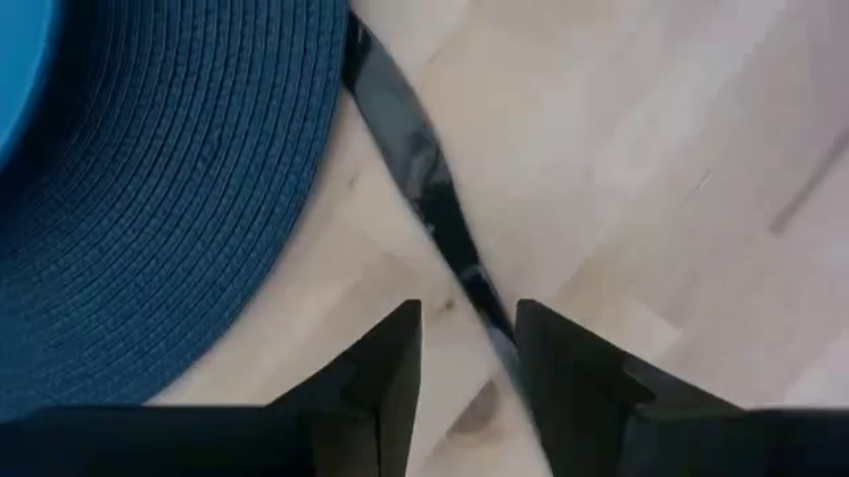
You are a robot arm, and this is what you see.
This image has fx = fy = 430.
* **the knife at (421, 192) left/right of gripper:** left
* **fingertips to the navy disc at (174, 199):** 104 millimetres to the left, then 14 millimetres up, then 58 millimetres forward
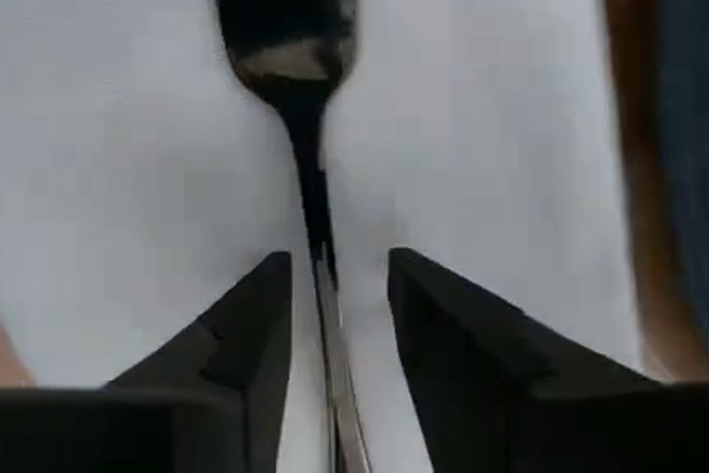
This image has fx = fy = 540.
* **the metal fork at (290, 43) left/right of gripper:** left
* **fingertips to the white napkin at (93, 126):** 52 millimetres to the left, then 28 millimetres up, then 11 millimetres forward
